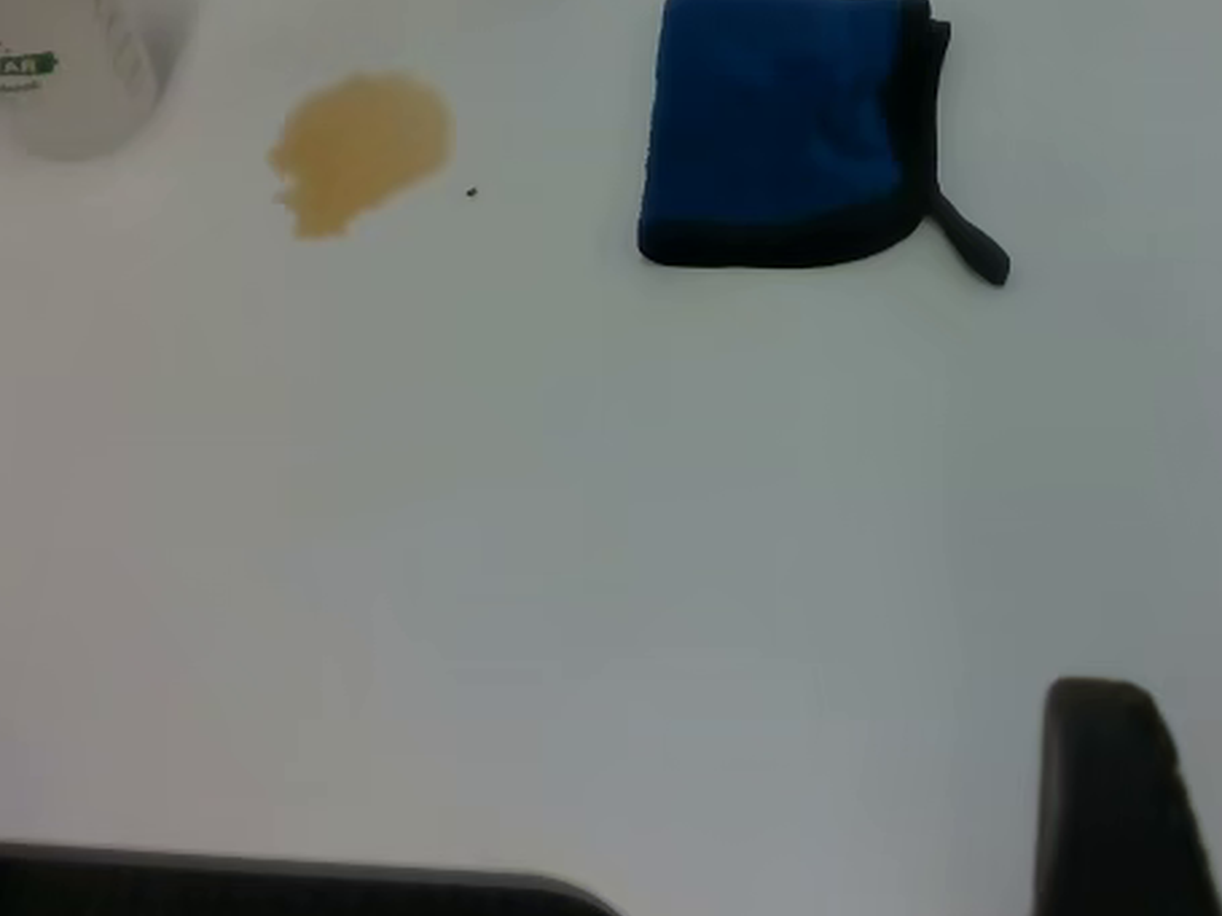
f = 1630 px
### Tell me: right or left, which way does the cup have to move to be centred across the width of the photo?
Right

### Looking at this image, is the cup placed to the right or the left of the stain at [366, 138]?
Left

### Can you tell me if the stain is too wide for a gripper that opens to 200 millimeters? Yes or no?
No

